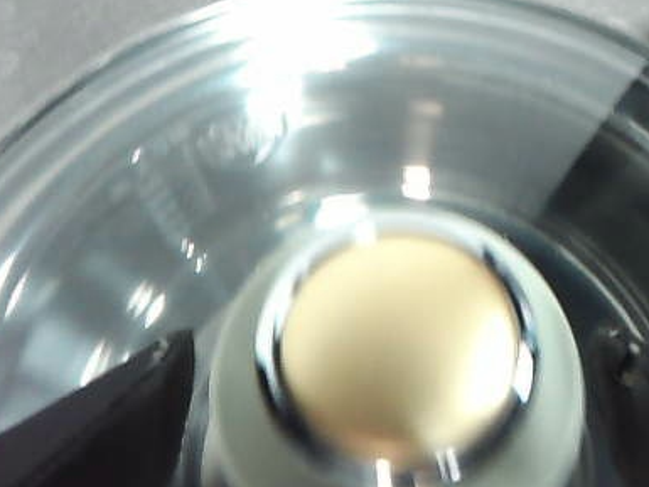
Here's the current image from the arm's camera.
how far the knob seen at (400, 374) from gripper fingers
Looks like 0.8 centimetres.
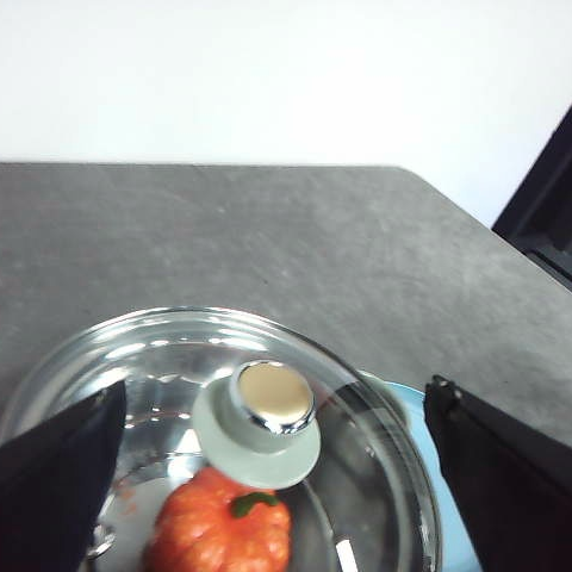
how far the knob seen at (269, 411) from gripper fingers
Looks like 13.3 centimetres.
